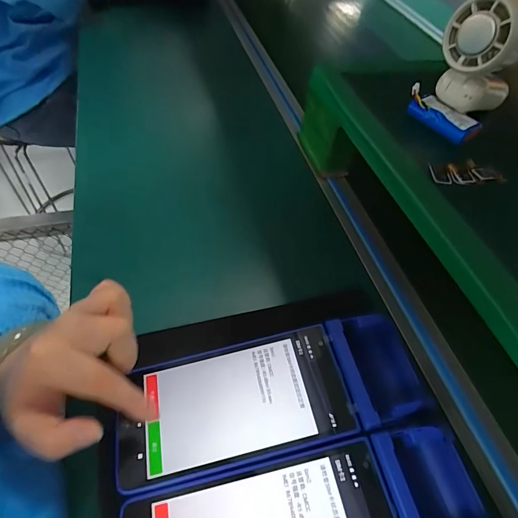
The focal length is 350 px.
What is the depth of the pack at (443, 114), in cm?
34.2
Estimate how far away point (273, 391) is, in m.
0.238
